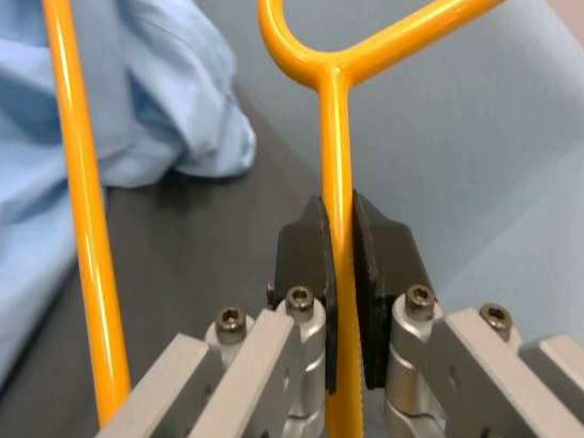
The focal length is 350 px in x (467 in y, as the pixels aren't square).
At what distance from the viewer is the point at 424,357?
3.34 inches

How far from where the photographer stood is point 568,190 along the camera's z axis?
0.43 m

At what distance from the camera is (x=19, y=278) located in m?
0.24

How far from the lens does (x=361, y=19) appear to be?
53.0cm

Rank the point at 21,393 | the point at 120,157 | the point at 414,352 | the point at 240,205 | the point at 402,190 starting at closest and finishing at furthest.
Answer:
1. the point at 414,352
2. the point at 21,393
3. the point at 120,157
4. the point at 240,205
5. the point at 402,190

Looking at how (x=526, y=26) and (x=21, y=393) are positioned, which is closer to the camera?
(x=21, y=393)

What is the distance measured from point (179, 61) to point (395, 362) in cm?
29.5

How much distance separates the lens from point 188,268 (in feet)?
1.12

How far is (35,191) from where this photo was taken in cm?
26.3

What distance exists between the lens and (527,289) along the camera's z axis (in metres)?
0.38

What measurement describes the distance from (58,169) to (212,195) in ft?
0.54

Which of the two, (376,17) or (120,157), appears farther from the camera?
(376,17)

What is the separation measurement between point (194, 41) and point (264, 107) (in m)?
0.31

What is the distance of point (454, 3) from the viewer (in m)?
0.14

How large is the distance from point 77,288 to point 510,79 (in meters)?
0.55

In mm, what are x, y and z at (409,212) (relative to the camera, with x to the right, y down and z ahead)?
(198, -8, 574)

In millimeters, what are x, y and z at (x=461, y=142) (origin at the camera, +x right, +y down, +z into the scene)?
(257, -87, 517)
